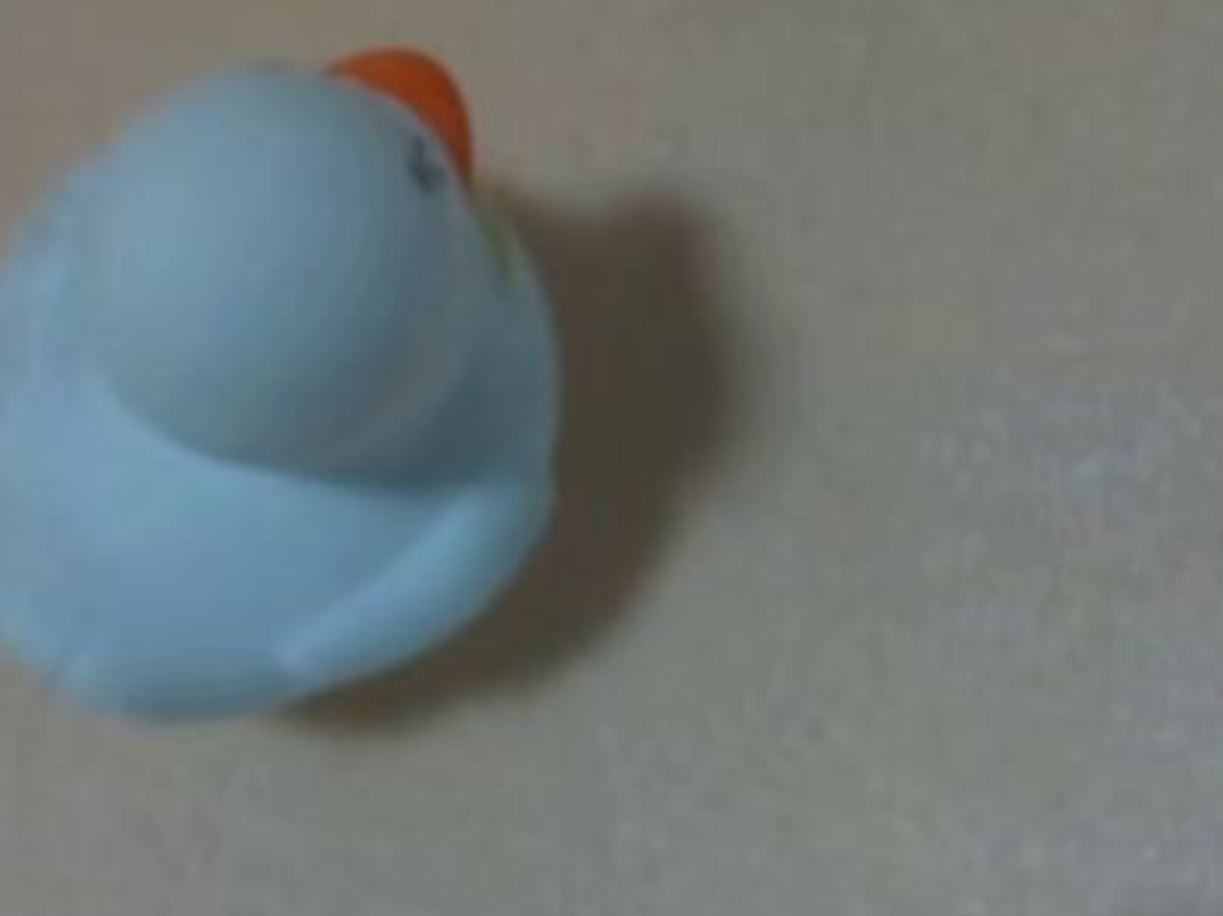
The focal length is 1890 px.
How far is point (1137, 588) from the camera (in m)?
0.176
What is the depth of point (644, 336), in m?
0.176
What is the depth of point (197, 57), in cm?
17.6
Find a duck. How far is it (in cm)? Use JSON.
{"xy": [259, 395], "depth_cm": 14.0}
